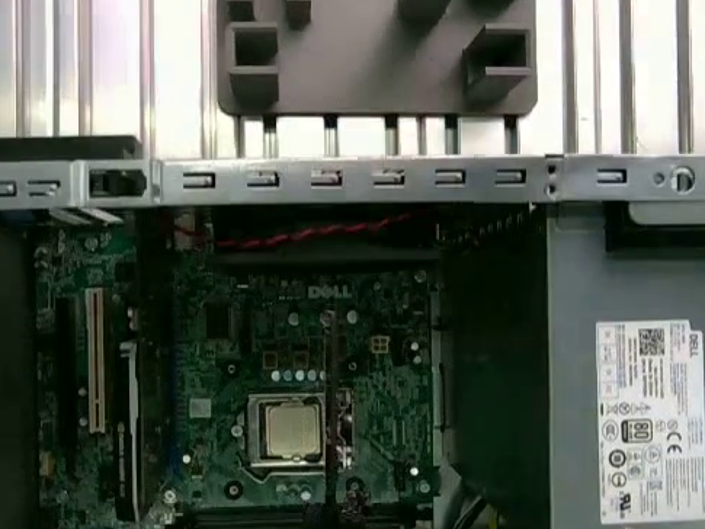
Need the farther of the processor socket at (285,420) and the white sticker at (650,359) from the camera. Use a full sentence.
When the processor socket at (285,420) and the white sticker at (650,359) are compared by camera distance, the farther is the processor socket.
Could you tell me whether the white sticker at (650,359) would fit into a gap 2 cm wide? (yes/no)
No.
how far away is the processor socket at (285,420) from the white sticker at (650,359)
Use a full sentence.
The estimated distance from the processor socket at (285,420) to the white sticker at (650,359) is 20.2 cm.
